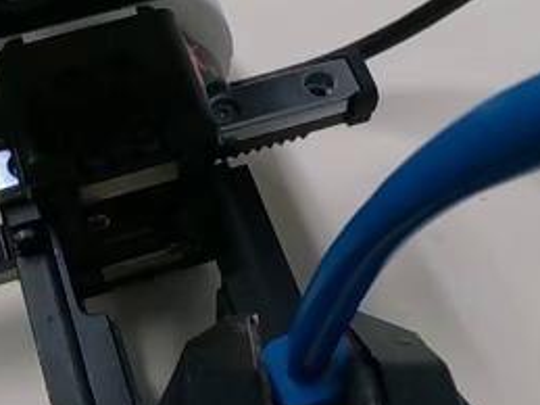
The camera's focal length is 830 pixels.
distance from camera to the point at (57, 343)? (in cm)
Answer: 13.4 centimetres.
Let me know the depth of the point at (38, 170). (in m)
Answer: 0.134 metres.
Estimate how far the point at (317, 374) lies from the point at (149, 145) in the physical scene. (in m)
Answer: 0.068 metres.
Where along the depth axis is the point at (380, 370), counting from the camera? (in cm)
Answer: 7.6 centimetres.
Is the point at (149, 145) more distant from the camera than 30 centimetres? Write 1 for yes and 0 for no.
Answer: 0
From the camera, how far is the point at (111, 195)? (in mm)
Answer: 142 millimetres.
